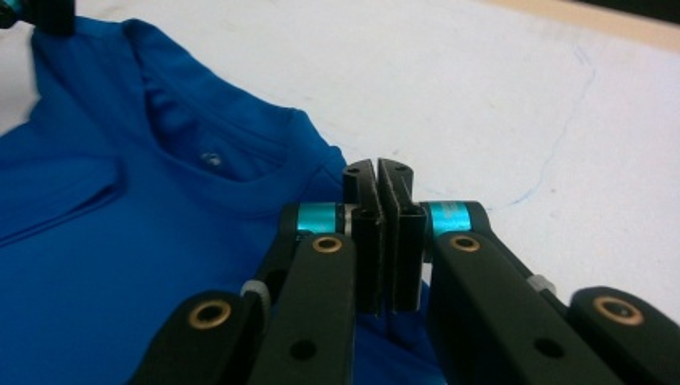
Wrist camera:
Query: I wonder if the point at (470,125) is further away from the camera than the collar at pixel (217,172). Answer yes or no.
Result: yes
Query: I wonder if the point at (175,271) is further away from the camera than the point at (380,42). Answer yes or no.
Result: no
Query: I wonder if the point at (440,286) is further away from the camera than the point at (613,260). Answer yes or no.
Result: no
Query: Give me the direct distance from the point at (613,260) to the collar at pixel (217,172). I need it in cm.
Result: 19.5 centimeters
